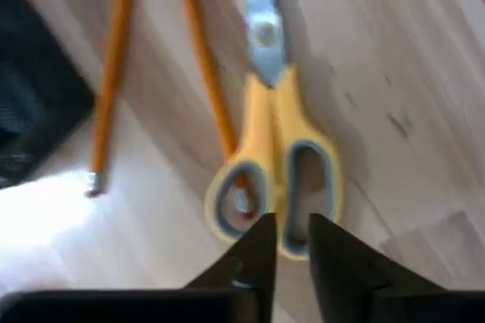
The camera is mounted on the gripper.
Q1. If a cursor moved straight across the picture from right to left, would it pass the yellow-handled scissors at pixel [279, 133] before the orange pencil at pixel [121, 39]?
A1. Yes

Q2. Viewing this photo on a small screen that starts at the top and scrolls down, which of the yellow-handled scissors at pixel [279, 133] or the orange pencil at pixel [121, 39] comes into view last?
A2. The yellow-handled scissors

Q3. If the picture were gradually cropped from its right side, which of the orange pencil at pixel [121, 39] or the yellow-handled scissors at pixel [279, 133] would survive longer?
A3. The orange pencil

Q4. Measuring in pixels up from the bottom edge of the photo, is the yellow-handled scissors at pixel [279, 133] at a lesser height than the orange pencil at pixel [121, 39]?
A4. Yes

